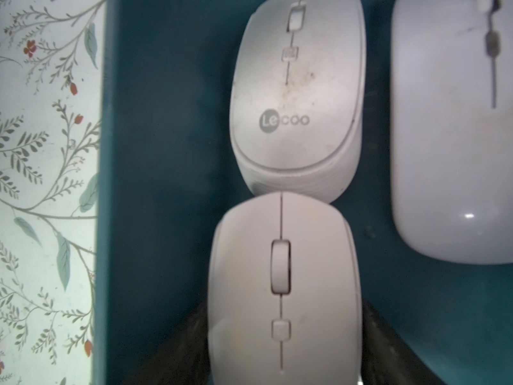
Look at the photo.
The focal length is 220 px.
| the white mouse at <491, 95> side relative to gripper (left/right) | right |
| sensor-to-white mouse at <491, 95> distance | 66 mm |
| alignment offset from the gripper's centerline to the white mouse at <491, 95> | right by 63 mm, then up by 82 mm |
